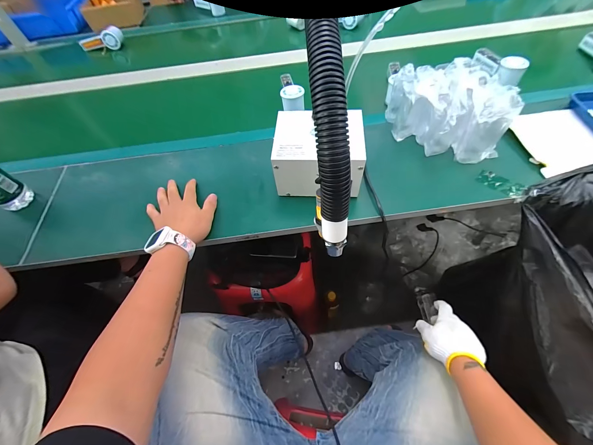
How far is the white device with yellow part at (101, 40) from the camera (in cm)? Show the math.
Edges: (83, 50), (122, 31)
Actual span ≈ 16.2 cm
Apparent span = √((122 - 83)² + (50 - 31)²) = 43 px
Focal length ≈ 260 px
Distance from the camera = focal length × actual span / apparent span = 260 × 16.2 / 43 = 98.0 cm
